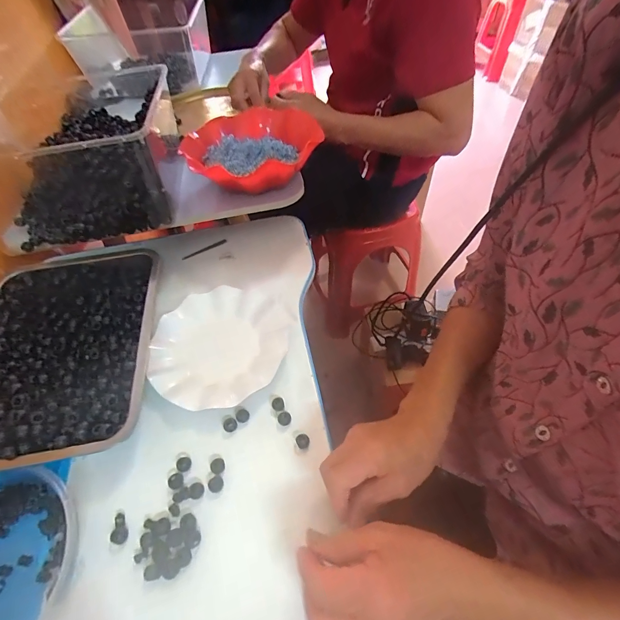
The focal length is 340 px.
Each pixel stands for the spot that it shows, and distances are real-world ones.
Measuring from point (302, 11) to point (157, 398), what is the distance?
92.9cm

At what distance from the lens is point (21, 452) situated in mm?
351

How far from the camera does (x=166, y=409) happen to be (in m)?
0.415

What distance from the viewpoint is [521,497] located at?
0.337m

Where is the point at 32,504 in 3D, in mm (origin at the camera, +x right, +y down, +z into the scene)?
(-292, 205, 359)

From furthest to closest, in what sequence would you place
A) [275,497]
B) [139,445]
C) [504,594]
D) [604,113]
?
[139,445]
[275,497]
[504,594]
[604,113]

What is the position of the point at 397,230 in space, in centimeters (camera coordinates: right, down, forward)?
(24.3, -22.0, 94.4)

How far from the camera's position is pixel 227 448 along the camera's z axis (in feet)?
1.278

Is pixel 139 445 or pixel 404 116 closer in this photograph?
pixel 139 445

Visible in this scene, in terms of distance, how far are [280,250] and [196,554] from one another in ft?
1.444

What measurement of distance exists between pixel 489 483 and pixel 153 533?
0.348 metres

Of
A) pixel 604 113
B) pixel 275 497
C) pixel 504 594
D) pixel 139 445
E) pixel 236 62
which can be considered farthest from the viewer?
pixel 236 62

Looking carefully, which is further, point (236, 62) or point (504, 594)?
point (236, 62)

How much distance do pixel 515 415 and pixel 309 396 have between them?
8.60 inches

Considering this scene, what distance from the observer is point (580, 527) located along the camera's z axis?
0.307 m

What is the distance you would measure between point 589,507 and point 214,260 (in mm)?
557

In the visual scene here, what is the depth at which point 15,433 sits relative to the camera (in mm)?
352

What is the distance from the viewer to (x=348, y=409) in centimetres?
95.1

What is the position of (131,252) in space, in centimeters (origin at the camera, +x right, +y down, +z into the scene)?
(-28.1, -9.0, 53.6)

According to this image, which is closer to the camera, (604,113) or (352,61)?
(604,113)

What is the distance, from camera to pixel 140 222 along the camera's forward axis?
0.497 meters

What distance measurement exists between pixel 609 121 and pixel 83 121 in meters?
0.701

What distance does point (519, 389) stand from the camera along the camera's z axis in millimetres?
319
